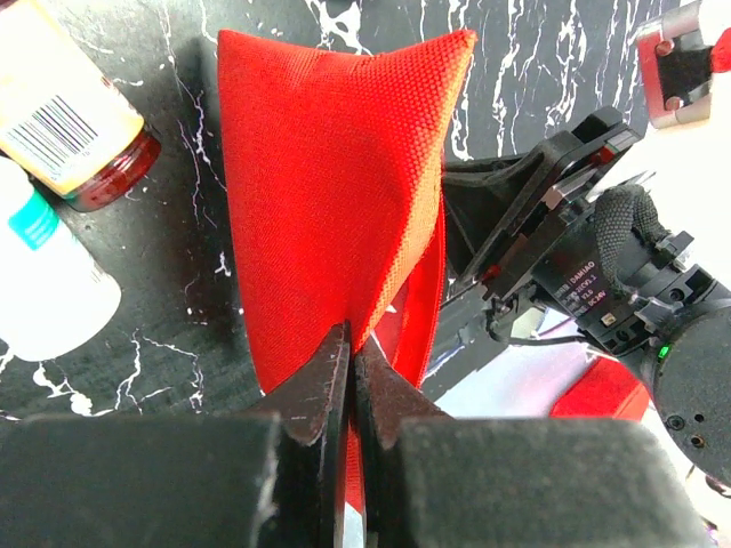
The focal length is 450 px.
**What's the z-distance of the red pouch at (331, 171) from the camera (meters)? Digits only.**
0.140

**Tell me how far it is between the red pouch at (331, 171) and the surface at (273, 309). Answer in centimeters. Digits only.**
6.8

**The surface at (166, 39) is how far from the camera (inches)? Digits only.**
7.5

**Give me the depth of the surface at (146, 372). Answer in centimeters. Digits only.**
24.7

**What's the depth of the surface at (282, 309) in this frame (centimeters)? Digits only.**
17.7

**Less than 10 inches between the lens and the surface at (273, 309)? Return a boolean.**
true

